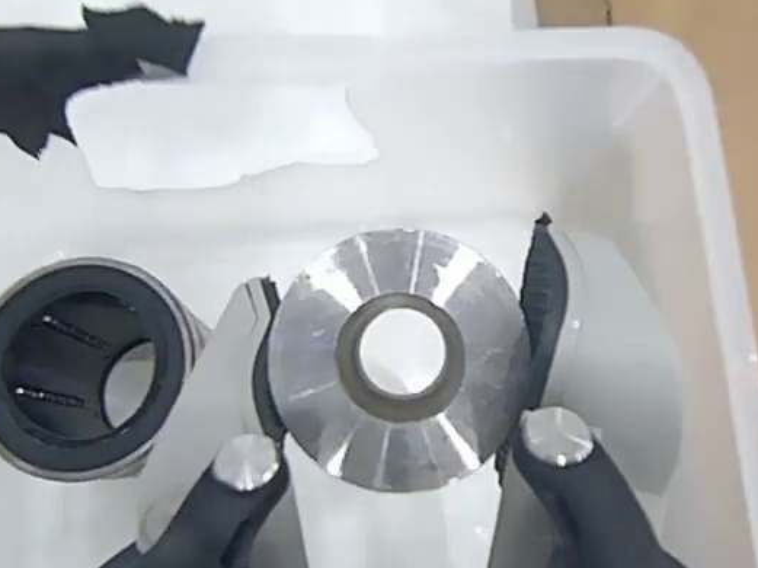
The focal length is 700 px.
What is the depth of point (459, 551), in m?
0.219
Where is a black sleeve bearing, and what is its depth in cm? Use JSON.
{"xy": [80, 377], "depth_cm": 19.8}
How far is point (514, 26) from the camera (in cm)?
26.7
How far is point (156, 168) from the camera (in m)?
0.190
